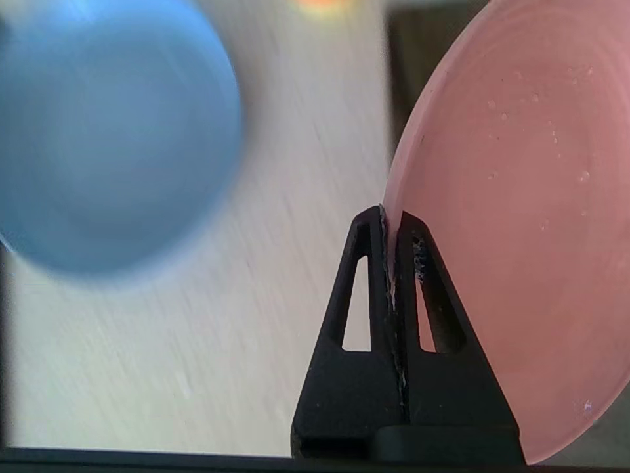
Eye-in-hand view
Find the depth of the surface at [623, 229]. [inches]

It's 8.0 in away.

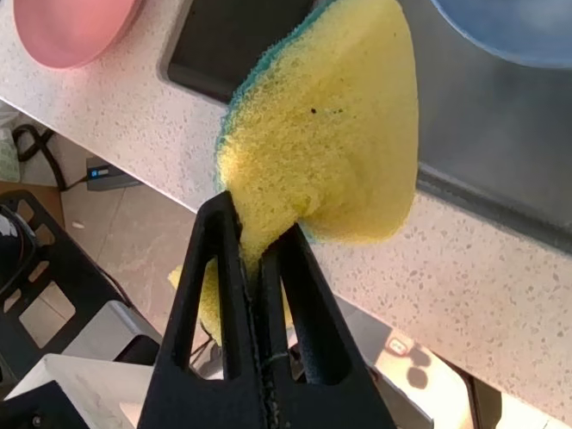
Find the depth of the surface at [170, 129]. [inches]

It's 20.9 in away.

